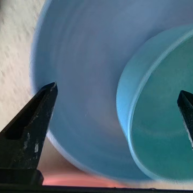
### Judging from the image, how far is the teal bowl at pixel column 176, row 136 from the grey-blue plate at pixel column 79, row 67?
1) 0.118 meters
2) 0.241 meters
1) 0.118 meters

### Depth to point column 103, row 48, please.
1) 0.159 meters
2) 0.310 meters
1) 0.159 meters

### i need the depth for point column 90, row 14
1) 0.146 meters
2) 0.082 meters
1) 0.146 meters

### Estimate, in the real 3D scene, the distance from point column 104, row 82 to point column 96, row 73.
0.011 meters

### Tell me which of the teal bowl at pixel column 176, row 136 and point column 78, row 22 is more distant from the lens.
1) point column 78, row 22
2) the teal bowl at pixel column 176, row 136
2) the teal bowl at pixel column 176, row 136

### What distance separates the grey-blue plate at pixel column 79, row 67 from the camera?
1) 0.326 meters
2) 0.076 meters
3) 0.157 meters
3) 0.157 meters

